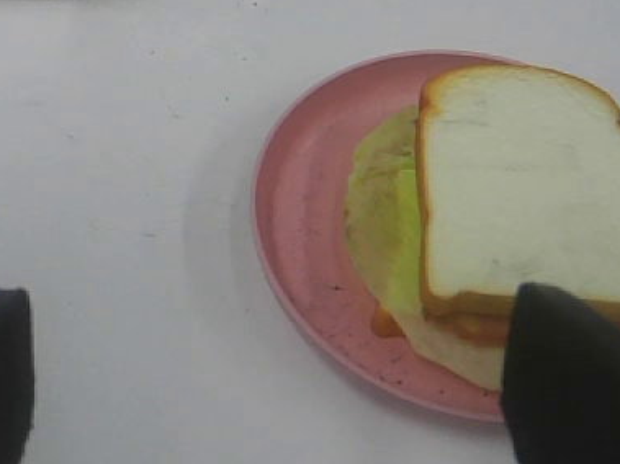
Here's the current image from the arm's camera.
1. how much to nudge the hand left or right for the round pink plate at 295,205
The lateral offset of the round pink plate at 295,205 from the gripper fingertips is 1.9 centimeters right.
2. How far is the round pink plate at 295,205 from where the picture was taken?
Along the camera's viewing axis, the round pink plate at 295,205 is 42.2 centimeters out.
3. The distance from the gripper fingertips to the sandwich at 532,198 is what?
The straight-line distance between the gripper tips and the sandwich at 532,198 is 27.6 centimeters.
